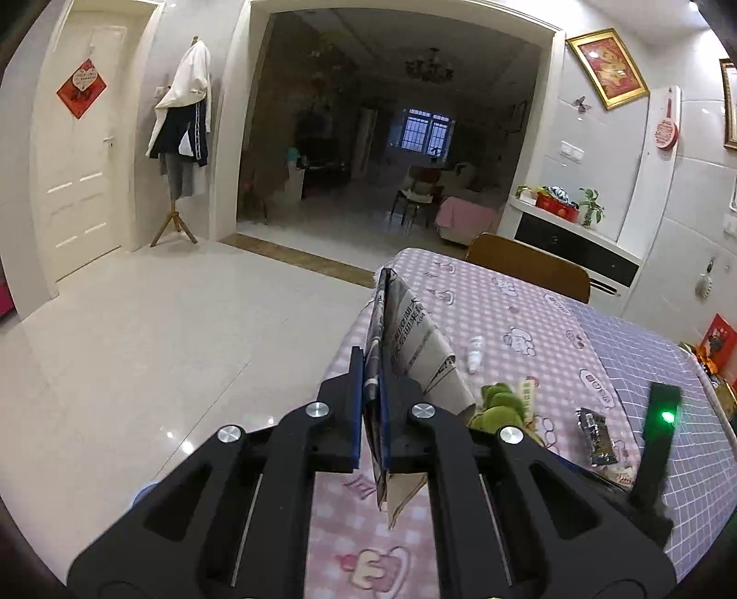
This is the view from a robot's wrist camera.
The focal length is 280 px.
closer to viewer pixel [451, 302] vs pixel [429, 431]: pixel [429, 431]
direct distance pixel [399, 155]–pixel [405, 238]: 2.47m
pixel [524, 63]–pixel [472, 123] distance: 1.88m
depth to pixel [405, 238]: 3.24m
